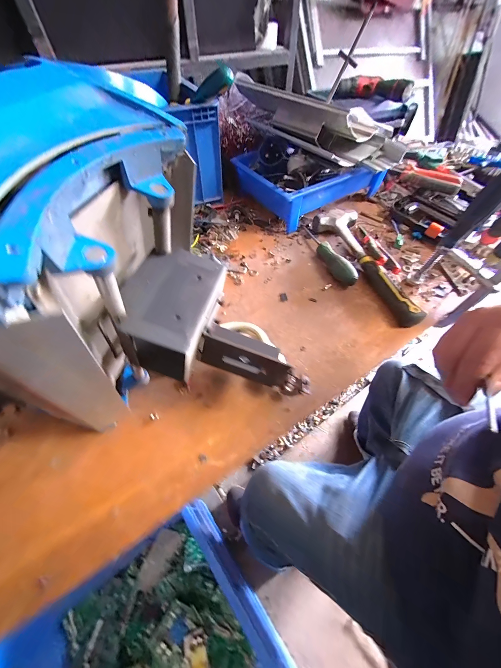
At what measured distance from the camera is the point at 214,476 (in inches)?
11.13

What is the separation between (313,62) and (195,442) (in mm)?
1795

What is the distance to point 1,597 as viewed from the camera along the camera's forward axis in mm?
219

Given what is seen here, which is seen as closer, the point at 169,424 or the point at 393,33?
the point at 169,424

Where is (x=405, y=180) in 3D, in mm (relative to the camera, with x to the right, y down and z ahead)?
(381, -377, 605)

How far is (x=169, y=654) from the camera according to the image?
531 mm

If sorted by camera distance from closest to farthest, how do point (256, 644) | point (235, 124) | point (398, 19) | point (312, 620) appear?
point (256, 644) → point (235, 124) → point (312, 620) → point (398, 19)

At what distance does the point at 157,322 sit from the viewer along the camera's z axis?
0.663ft

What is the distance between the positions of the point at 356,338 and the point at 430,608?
0.342 meters

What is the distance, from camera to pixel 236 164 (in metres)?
0.550

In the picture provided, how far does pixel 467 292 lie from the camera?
16.18 inches

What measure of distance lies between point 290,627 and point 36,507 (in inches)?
30.75

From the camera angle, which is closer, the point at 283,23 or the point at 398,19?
the point at 283,23

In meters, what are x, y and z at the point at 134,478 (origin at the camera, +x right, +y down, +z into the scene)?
(-0.129, 0.161, 0.275)

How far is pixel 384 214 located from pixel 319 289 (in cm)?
30.0

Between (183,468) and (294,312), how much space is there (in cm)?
28.0

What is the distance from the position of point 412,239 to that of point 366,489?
0.492 m

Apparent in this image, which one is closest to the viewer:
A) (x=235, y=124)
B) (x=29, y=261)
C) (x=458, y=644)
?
(x=29, y=261)

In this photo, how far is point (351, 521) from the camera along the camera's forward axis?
1.235 ft

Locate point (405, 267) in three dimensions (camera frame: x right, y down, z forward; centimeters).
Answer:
(30.2, -12.9, 48.1)

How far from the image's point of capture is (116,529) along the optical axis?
25.2cm

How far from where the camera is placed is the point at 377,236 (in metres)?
0.536

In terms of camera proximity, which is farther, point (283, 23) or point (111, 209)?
point (283, 23)
